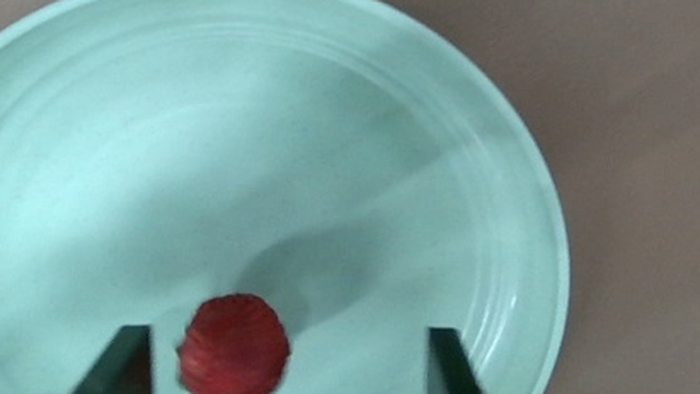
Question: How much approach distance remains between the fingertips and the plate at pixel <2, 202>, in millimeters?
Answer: 30

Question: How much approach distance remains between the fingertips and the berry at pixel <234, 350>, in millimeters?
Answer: 22

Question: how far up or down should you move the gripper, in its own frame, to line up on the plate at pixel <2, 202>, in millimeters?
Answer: 32 up

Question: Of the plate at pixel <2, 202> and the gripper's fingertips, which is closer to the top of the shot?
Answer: the plate at pixel <2, 202>

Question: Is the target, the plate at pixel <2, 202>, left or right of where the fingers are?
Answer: left

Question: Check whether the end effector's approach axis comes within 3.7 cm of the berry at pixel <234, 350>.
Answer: yes

